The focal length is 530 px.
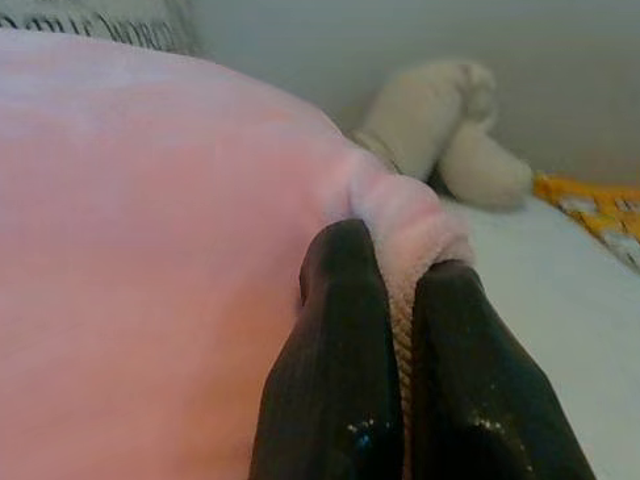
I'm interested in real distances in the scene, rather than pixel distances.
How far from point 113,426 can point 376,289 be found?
45 mm

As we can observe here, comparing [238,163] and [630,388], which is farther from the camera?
[630,388]

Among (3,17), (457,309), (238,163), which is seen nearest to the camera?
(457,309)

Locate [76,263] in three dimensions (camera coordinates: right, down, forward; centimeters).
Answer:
(-4.7, 0.4, 10.6)

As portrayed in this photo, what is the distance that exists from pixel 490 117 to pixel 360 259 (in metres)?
1.026

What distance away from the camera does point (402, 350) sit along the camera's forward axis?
77mm

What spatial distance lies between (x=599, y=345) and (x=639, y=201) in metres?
0.648

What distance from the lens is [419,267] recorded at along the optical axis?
0.081 meters

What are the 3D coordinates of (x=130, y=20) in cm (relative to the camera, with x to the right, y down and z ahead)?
(-28.4, -32.9, 79.9)

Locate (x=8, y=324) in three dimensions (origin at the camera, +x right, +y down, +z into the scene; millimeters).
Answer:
(-53, 14, 95)

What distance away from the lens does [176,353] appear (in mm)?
92

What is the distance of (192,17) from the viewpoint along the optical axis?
42.96 inches

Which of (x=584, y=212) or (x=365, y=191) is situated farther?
(x=584, y=212)

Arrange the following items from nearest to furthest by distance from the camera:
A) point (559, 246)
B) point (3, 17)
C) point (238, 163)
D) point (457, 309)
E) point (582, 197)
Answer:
point (457, 309)
point (238, 163)
point (3, 17)
point (559, 246)
point (582, 197)

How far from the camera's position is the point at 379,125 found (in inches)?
40.17

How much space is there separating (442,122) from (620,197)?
0.455 metres

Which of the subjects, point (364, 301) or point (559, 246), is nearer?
point (364, 301)

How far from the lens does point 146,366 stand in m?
0.091

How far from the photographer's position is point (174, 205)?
0.118m

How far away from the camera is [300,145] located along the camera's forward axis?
0.415 ft

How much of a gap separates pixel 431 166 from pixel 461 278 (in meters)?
1.003

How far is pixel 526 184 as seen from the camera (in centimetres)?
101.0
